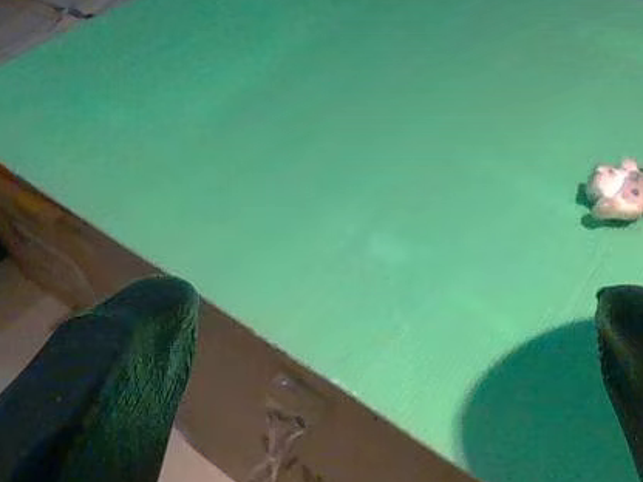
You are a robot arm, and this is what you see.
Estimate, in the real 3D scene, the distance from pixel [384, 332] to pixel [503, 348].
(A) 3 centimeters
(B) 6 centimeters
Answer: B
distance pixel [481, 74] and pixel [252, 198]
(A) 20 centimeters
(B) 12 centimeters
(C) 7 centimeters
(D) 35 centimeters
Answer: A
Tell me the distance between pixel [190, 309] and pixel [359, 31].
(A) 45 centimeters
(B) 16 centimeters
(C) 27 centimeters
Answer: A
How do pixel [402, 78] and pixel [252, 198] compare, which is closer to the camera?
(A) pixel [252, 198]
(B) pixel [402, 78]
Answer: A
how much further back is pixel [384, 332] compared to pixel [190, 309]
(A) 6 centimeters
(B) 22 centimeters
(C) 15 centimeters
(D) 10 centimeters
Answer: B
How far does the camera sit from pixel [481, 74]?
(A) 99 centimeters
(B) 46 centimeters
Answer: B
Next: pixel [359, 31] or pixel [503, 348], which is closer to the camera?
(A) pixel [503, 348]
(B) pixel [359, 31]
Answer: A
